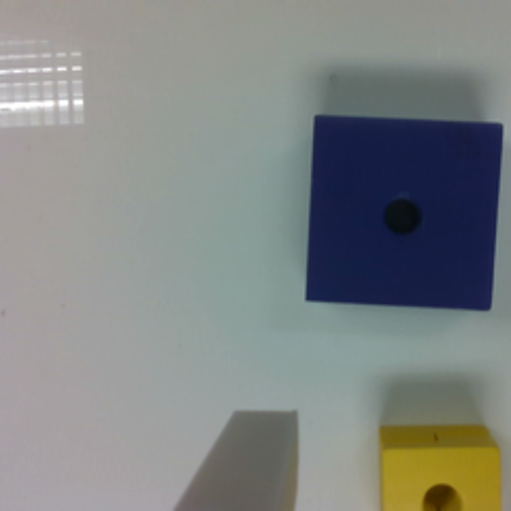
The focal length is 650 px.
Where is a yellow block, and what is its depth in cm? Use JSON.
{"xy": [437, 467], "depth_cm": 28.1}
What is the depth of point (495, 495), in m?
0.280
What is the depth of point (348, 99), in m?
0.302
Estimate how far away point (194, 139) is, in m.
0.304
